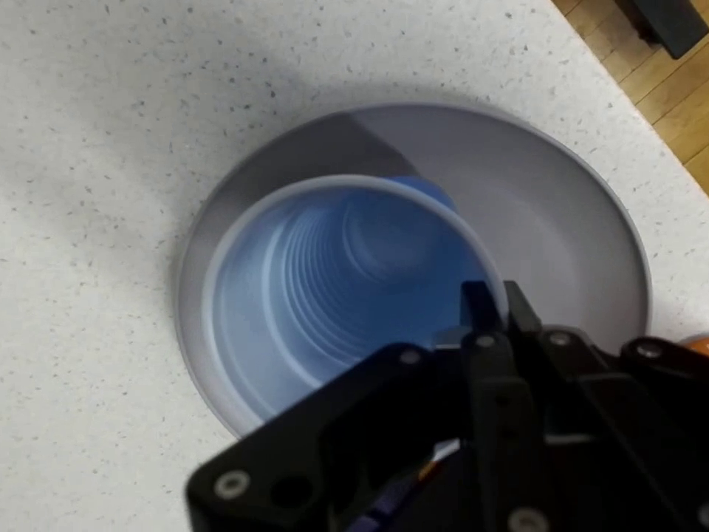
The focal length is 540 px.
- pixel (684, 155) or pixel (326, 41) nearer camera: Pixel (326, 41).
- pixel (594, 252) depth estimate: 280 millimeters.
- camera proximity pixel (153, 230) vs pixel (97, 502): Pixel (153, 230).
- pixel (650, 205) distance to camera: 272 millimeters.
